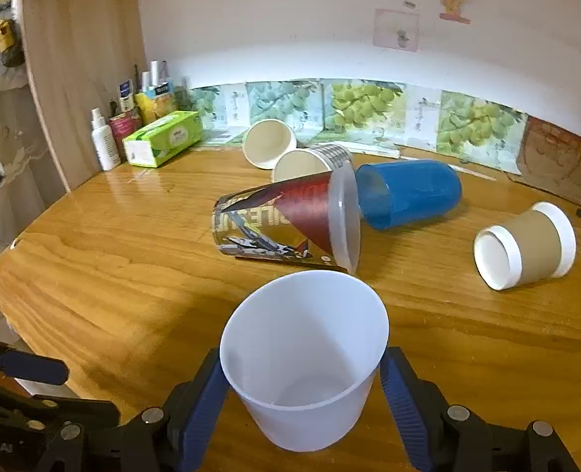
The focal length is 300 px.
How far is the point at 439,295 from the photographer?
8.71 inches

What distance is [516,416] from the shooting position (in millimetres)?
131

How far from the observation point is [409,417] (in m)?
0.07

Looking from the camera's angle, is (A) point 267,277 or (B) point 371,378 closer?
(B) point 371,378

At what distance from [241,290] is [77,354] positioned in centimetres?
16.1

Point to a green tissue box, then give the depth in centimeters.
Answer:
(164, 138), 47.5 centimeters

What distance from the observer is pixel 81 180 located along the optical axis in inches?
19.94

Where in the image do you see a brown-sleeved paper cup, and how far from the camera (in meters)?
(524,247), 0.186 meters

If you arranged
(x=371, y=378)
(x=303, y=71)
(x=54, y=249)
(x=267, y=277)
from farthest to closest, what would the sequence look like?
(x=303, y=71)
(x=54, y=249)
(x=267, y=277)
(x=371, y=378)

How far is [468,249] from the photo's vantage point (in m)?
0.26

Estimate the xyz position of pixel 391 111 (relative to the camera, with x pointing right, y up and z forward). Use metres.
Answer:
(0.169, 0.220, 0.478)

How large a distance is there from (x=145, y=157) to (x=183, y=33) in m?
0.29

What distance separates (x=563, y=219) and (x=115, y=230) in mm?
485

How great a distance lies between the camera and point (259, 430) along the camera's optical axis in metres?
0.15

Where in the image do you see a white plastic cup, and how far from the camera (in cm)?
[307,361], 14.6 cm

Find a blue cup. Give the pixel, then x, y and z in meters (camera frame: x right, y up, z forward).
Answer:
[411, 193], at (0.110, 0.042, 0.264)

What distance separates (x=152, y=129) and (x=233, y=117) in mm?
187

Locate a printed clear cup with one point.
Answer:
(287, 222)

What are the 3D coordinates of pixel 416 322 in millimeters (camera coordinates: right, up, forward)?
(93, -62, 204)

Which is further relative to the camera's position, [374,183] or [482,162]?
[482,162]

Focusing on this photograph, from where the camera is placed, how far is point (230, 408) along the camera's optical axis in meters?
0.17

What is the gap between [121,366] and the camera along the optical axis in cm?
19.4
